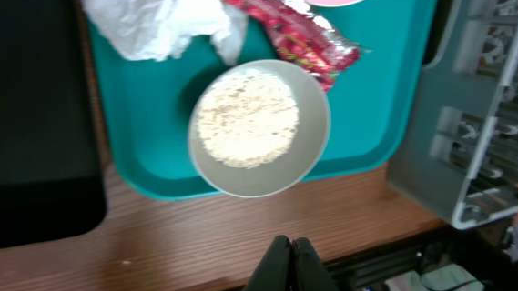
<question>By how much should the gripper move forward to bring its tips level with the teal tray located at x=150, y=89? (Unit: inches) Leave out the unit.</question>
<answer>6.2</answer>
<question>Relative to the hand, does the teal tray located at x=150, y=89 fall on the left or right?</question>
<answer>left</answer>
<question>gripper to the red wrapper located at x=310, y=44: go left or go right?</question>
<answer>right</answer>
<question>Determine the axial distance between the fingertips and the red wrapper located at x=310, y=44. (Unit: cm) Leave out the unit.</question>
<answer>19.4</answer>
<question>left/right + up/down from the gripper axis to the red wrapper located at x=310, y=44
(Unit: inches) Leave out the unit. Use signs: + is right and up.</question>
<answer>(0.6, 1.5)</answer>
